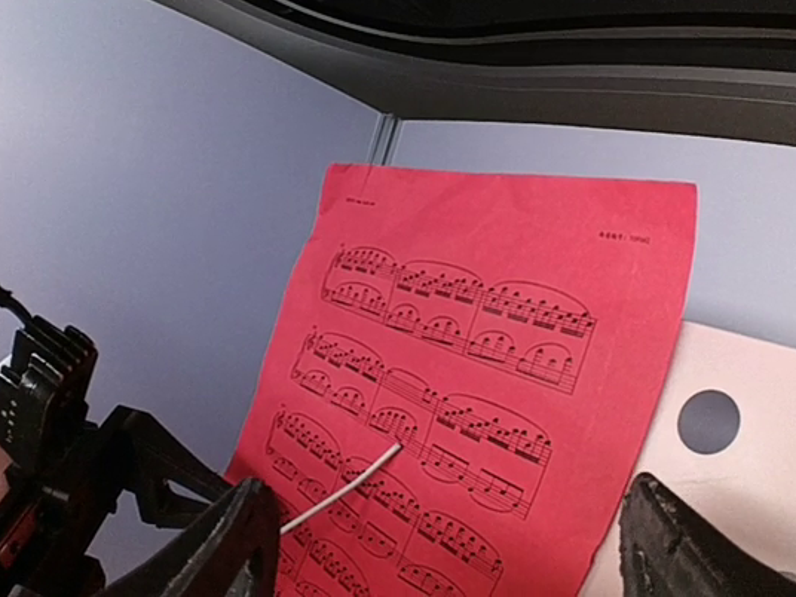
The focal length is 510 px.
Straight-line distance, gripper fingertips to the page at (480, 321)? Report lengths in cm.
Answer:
10.2 centimetres.
